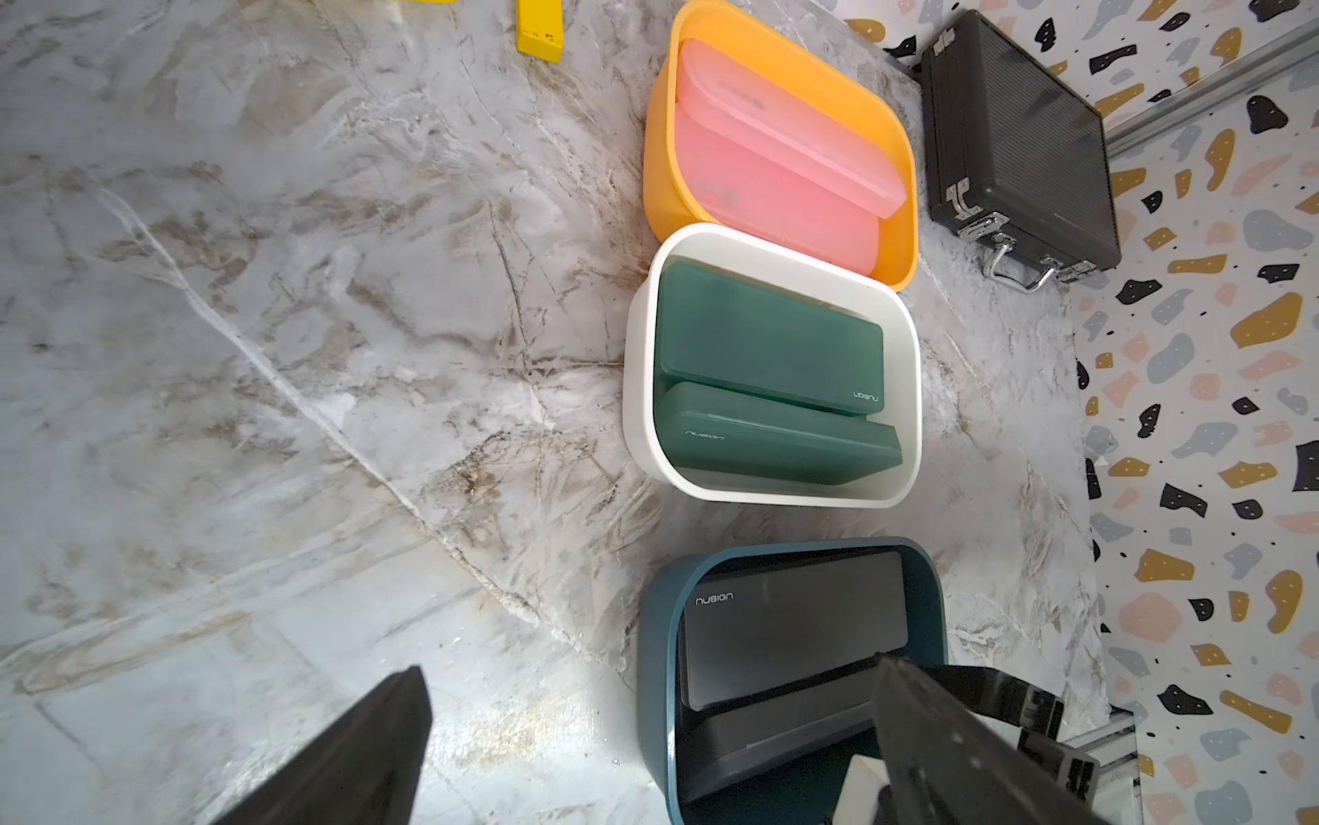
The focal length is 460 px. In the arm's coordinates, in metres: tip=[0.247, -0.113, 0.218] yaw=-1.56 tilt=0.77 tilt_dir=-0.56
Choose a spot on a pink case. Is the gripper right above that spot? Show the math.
Pink case: pixel (730, 98)
Where the gripper would land: (490, 572)
Gap right in the picture ~ 0.130 m
Gap up in the picture ~ 0.293 m
Picture right, in the arm's axes = (cos(yaw), sin(yaw)) = (cos(-1.56), sin(-1.56)) = (0.011, -1.000)
Picture up, in the arm's axes = (-sin(yaw), cos(yaw)) = (1.000, 0.011)
Move = gap right * picture right + gap up * picture up = 0.130 * (0.011, -1.000) + 0.293 * (1.000, 0.011) = (0.294, -0.127) m
Target = tip + move = (0.247, -0.113) + (0.294, -0.127) = (0.541, -0.240) m
Length of the move = sqrt(0.294**2 + (-0.127)**2) = 0.320 m
Lined up (within 0.02 m)? 0.320 >= 0.02, so no
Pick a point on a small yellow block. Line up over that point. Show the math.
Small yellow block: pixel (538, 38)
Where the gripper would land: (490, 572)
Gap right in the picture ~ 0.012 m
Gap up in the picture ~ 0.328 m
Picture right, in the arm's axes = (cos(yaw), sin(yaw)) = (cos(-1.56), sin(-1.56)) = (0.011, -1.000)
Picture up, in the arm's axes = (-sin(yaw), cos(yaw)) = (1.000, 0.011)
Move = gap right * picture right + gap up * picture up = 0.012 * (0.011, -1.000) + 0.328 * (1.000, 0.011) = (0.328, -0.008) m
Target = tip + move = (0.247, -0.113) + (0.328, -0.008) = (0.575, -0.121) m
Length of the move = sqrt(0.328**2 + (-0.008)**2) = 0.328 m
Lined up already (within 0.02 m)? 0.328 >= 0.02, so no
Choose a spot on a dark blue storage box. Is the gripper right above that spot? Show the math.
Dark blue storage box: pixel (790, 795)
Where the gripper would land: (490, 572)
Gap right in the picture ~ 0.171 m
Gap up in the picture ~ -0.127 m
Picture right, in the arm's axes = (cos(yaw), sin(yaw)) = (cos(-1.56), sin(-1.56)) = (0.011, -1.000)
Picture up, in the arm's axes = (-sin(yaw), cos(yaw)) = (1.000, 0.011)
Move = gap right * picture right + gap up * picture up = 0.171 * (0.011, -1.000) + (-0.127) * (1.000, 0.011) = (-0.125, -0.172) m
Target = tip + move = (0.247, -0.113) + (-0.125, -0.172) = (0.122, -0.285) m
Length of the move = sqrt((-0.125)**2 + (-0.172)**2) = 0.213 m
Lined up (within 0.02 m)? 0.213 >= 0.02, so no
